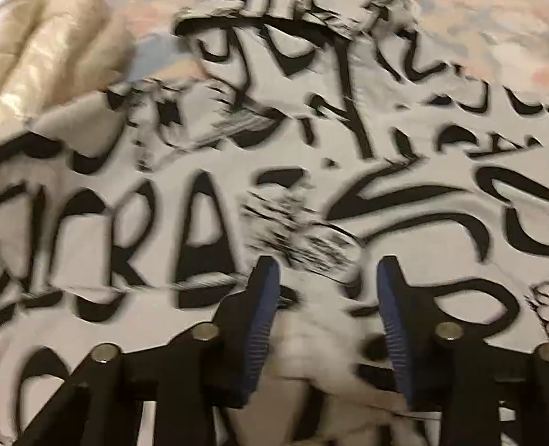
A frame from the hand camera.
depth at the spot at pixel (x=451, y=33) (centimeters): 41
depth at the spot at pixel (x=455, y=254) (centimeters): 22
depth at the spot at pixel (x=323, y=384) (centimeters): 18
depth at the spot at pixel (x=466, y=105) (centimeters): 31
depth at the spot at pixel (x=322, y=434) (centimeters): 17
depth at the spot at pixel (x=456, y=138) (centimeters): 28
